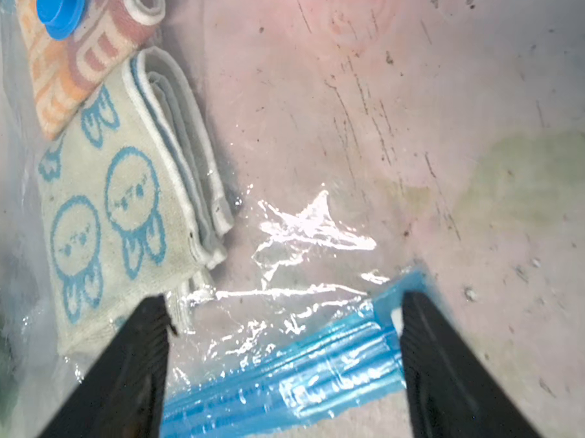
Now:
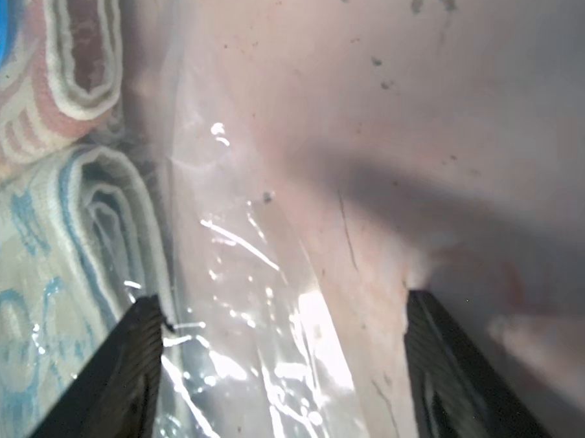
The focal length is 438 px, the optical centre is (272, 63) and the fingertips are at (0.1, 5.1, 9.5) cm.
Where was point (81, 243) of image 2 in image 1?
[147, 94]
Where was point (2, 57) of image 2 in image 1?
[78, 21]
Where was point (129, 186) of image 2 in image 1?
[172, 75]
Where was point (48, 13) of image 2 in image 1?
out of view
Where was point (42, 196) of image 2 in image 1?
[116, 79]
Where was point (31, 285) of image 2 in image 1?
[95, 175]
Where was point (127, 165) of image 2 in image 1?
[170, 60]
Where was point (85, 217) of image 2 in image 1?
[149, 81]
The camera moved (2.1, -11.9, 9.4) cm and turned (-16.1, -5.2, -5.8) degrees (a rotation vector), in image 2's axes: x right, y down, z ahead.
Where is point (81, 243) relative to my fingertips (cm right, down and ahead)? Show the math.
Same point in image 1: (147, 94)
Lens distortion: small
Without the rotation = (147, 94) rotated by (16.1, 5.2, 5.8) degrees = (191, -41)
Shift in y = -41 − 243 = -284 px
Pixels from centre = -41 − 63 = -104 px
Depth = (focal length × move down − pixels from centre × move ahead) ÷ shift = (438 × (-11.9) − (-104) × 9.4) ÷ (-284) = (-5212.2 − (-977.6)) ÷ (-284) = -4234.6 ÷ (-284) = 14.9 cm
Right of the camera ≈ -6.5 cm
Down from the camera ≈ 5.7 cm
Offset = (right, down, depth) − fingertips = (-6.5, 5.7, 14.9) − (0.1, 5.1, 9.5) = (-6.6, 0.6, 5.4) cm
If I closed now, would that point be between the fingertips? no
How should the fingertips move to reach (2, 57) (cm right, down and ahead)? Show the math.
Same point in image 1: (78, 21)
Lens distortion: small
Without the rotation = (78, 21) rotated by (16.1, 5.2, 5.8) degrees = (123, -125)
Shift in y = -125 − 57 = -182 px
Pixels from centre = -125 − 63 = -188 px
Depth = (focal length × move down − pixels from centre × move ahead) ÷ shift = (438 × (-11.9) − (-188) × 9.4) ÷ (-182) = (-5212.2 − (-1767.2)) ÷ (-182) = -3445 ÷ (-182) = 18.9 cm
Right of the camera = (x − centre x) × depth ÷ focal length = (2 − 272) × 18.9 ÷ 438 = -11.7 cm
Down from the camera = (y − centre y) × depth ÷ focal length = (57 − 63) × 18.9 ÷ 438 = -0.3 cm
Offset = (right, down, depth) − fingertips = (-11.7, -0.3, 18.9) − (0.1, 5.1, 9.5) = (-11.8, -5.4, 9.4) cm
If I closed now, would that point be between the fingertips? no
